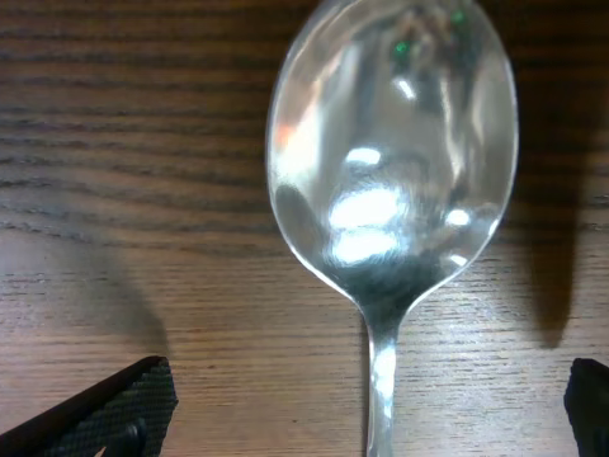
Need to align with the spoon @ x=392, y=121: what's my horizontal and vertical correction (mm)?
5 millimeters right, 58 millimeters up
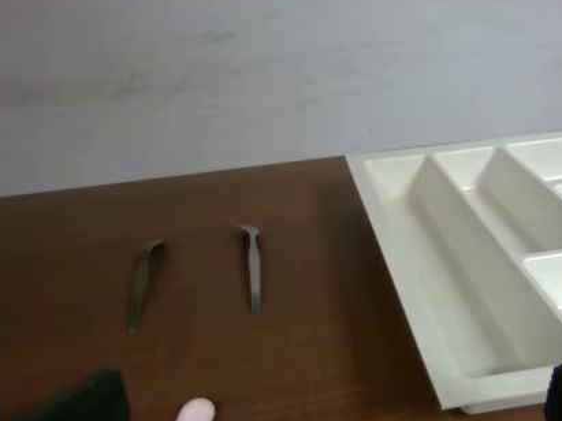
Need to align with the pink handle: what's my horizontal and vertical correction (mm)?
90 millimeters left, 150 millimeters down
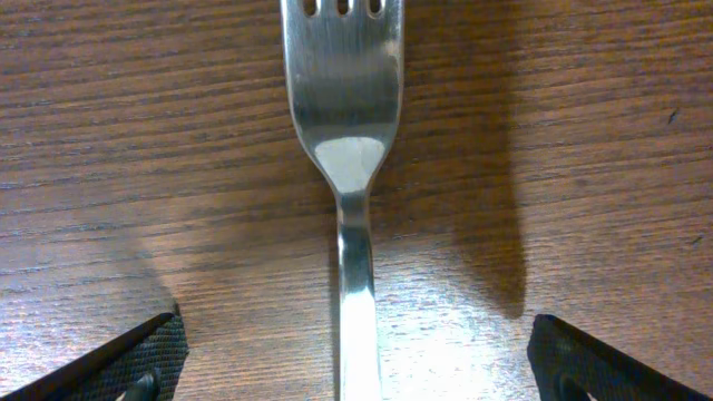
Need to align with the metal fork: what's my horizontal and vertical correction (mm)?
2 millimeters left, 68 millimeters up
